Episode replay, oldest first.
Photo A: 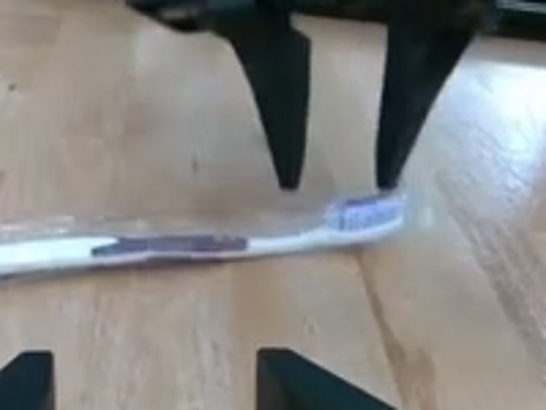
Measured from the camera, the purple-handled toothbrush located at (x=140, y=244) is thirty-two centimetres away.
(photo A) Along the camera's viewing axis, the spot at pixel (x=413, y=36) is thirty-four centimetres out.
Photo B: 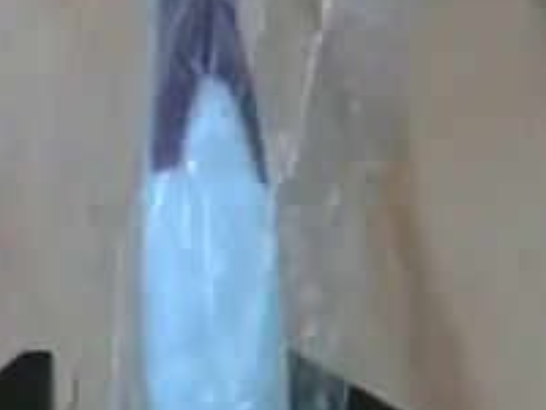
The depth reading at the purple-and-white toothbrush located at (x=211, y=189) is eight centimetres.
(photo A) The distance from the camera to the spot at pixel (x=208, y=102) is forty-seven centimetres.
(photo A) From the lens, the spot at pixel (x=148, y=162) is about thirty-nine centimetres away.
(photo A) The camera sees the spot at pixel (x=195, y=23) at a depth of thirty-eight centimetres.
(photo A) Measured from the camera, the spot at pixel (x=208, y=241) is thirty-three centimetres away.
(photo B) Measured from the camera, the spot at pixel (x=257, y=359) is eight centimetres away.
